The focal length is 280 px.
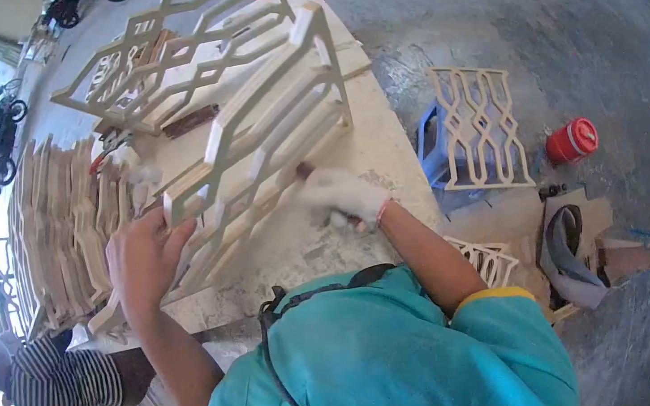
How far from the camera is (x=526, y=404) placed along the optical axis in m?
0.103

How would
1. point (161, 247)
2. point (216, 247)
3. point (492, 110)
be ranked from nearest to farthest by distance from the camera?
1. point (161, 247)
2. point (216, 247)
3. point (492, 110)

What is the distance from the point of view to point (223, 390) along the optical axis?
21.7cm

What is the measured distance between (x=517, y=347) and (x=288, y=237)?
43.1 cm

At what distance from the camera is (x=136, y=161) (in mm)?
588

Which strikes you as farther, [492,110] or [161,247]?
[492,110]

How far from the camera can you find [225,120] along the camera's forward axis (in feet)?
0.711

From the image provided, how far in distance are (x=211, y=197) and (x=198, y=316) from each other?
42.2 centimetres

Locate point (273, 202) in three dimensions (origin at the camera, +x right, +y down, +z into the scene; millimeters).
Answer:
(-90, -2, 472)

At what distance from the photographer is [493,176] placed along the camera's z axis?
2.508 feet

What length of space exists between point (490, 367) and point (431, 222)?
0.346 metres

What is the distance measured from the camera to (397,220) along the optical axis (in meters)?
0.368

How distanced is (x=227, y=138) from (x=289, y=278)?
347 mm

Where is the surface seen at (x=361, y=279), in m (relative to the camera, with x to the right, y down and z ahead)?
(0.051, 0.106, 0.369)

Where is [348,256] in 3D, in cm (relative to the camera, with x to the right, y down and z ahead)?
(4.3, 9.7, 49.5)

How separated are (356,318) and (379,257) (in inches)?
9.56

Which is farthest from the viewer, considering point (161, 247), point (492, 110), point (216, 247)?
point (492, 110)

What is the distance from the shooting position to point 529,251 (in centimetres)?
100.3

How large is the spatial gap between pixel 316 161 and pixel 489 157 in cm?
62.6

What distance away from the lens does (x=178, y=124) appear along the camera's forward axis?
0.555 meters

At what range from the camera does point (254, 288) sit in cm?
52.8

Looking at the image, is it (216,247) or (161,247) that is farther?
(216,247)
